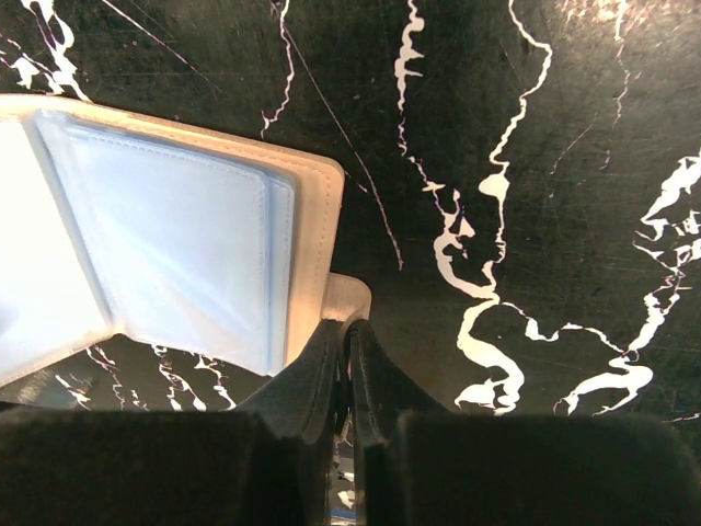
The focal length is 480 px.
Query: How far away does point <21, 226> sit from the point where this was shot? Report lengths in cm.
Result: 15cm
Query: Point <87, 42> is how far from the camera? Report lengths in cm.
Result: 11cm
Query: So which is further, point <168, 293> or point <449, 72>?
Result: point <168, 293>
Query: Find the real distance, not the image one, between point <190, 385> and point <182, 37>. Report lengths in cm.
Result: 17cm
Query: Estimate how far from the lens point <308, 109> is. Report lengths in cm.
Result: 11cm
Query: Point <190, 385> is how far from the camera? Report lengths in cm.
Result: 23cm
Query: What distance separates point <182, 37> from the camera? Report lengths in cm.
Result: 11cm
